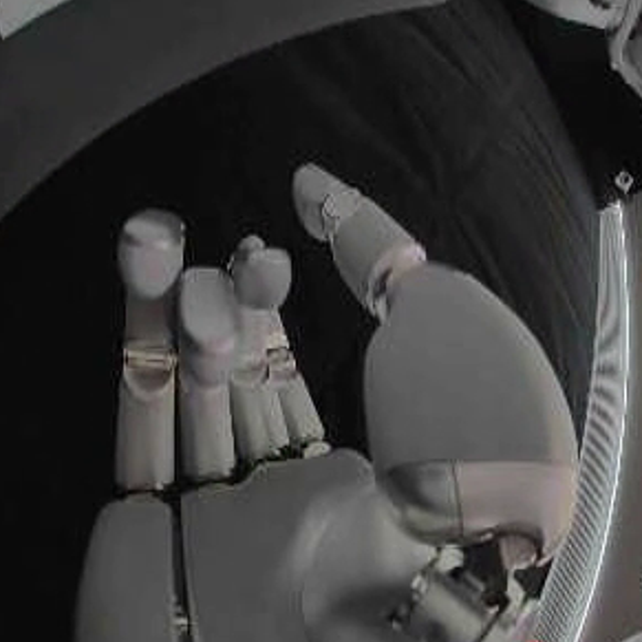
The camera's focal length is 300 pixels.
Which sits closer to the camera, the spot at pixel (175, 38) or the spot at pixel (137, 102), in this frame?
The spot at pixel (175, 38)
How far is the spot at pixel (135, 67) from me, looking through this camera?
18.2 centimeters
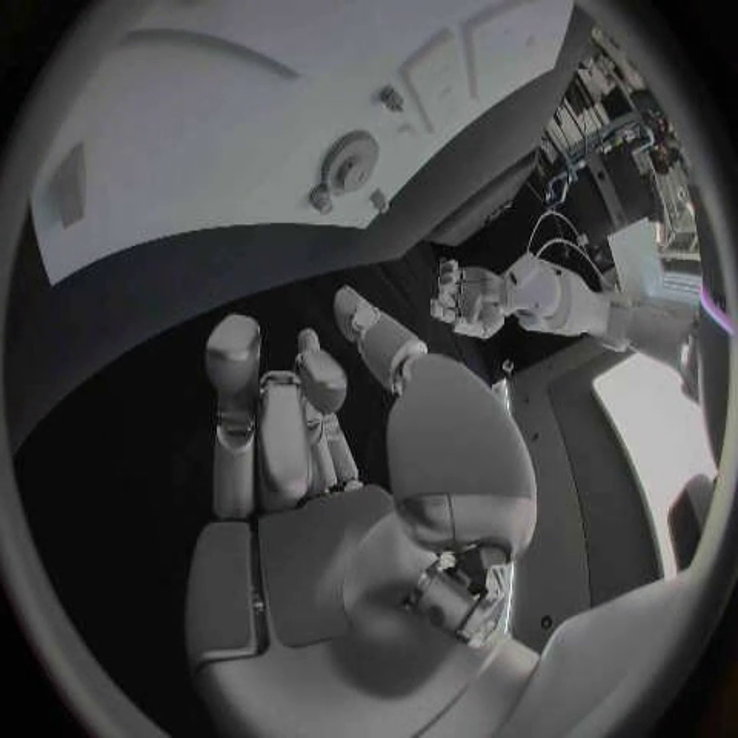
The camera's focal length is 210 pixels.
Which sits closer to the camera, the spot at pixel (378, 243) or the spot at pixel (432, 220), in this frame?
The spot at pixel (378, 243)
How far is the spot at pixel (409, 234) from me, looking through this camera?
59.7 centimeters
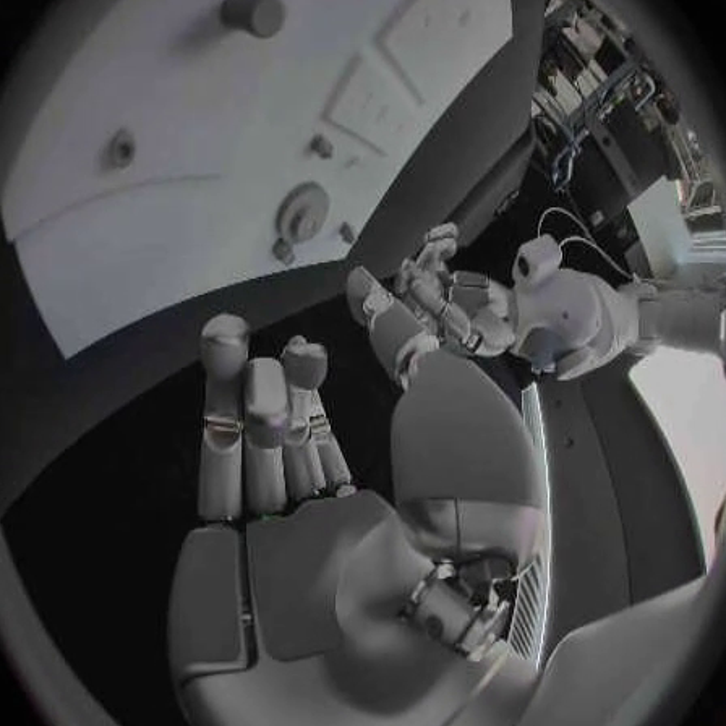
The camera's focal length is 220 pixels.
Which sits closer to the camera, the spot at pixel (326, 125) or the spot at pixel (297, 253), in this frame?
The spot at pixel (326, 125)
How far is the spot at pixel (405, 234) from me, looking through this camera?
53.6 centimeters
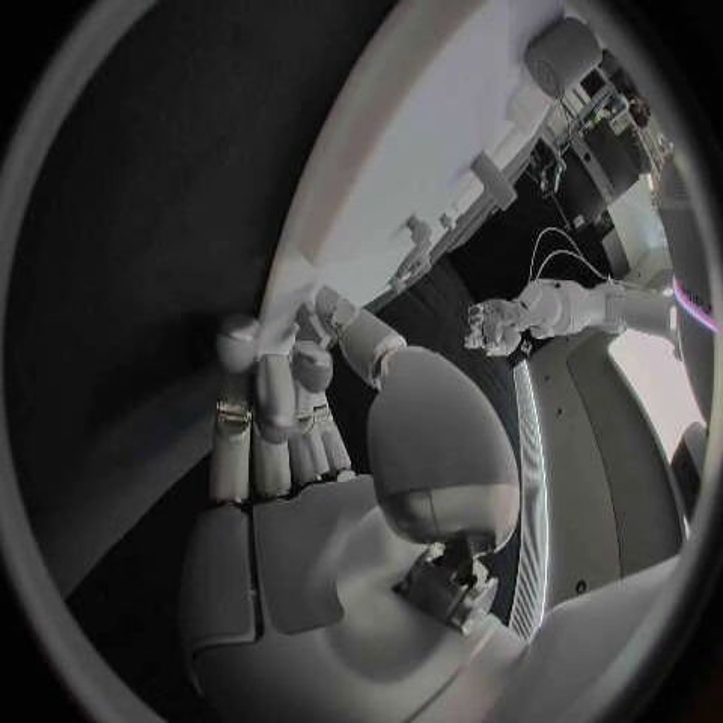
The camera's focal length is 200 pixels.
Which sits closer to the camera, the spot at pixel (428, 176) or the spot at pixel (454, 207), in this frame?
The spot at pixel (428, 176)
How far is the spot at pixel (386, 210) from me, looking through this camera?
8.5 centimeters
